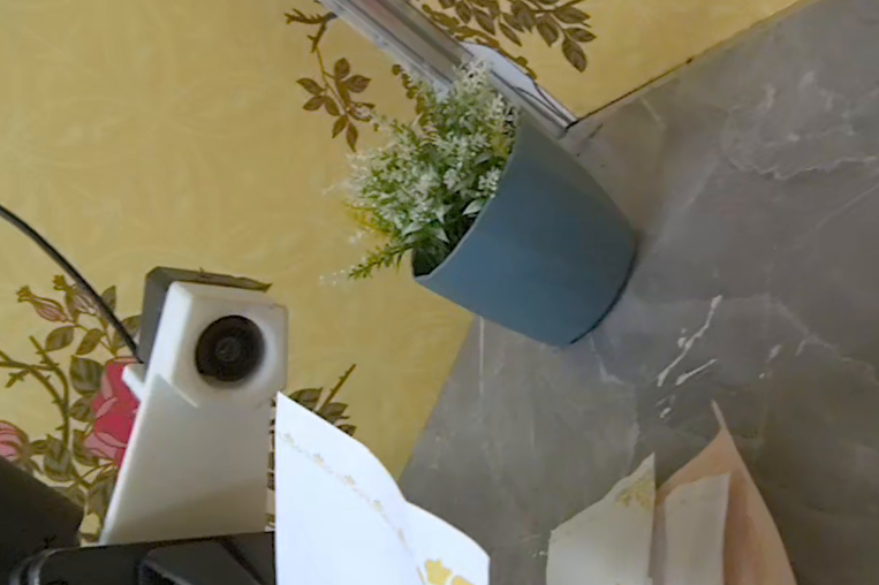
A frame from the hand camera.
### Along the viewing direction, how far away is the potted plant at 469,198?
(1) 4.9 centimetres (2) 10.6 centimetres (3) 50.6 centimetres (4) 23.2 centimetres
3

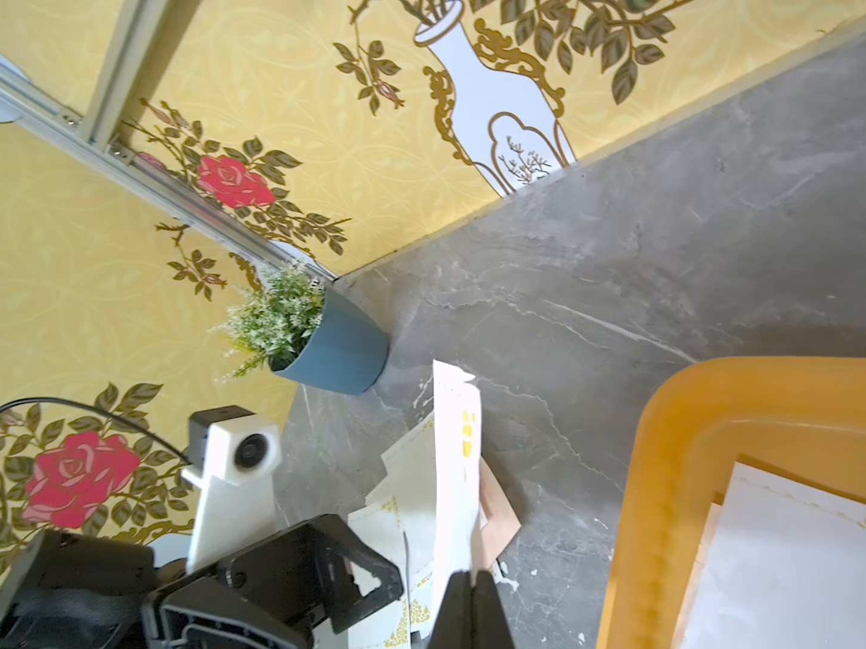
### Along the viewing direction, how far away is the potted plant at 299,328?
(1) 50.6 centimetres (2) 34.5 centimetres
1

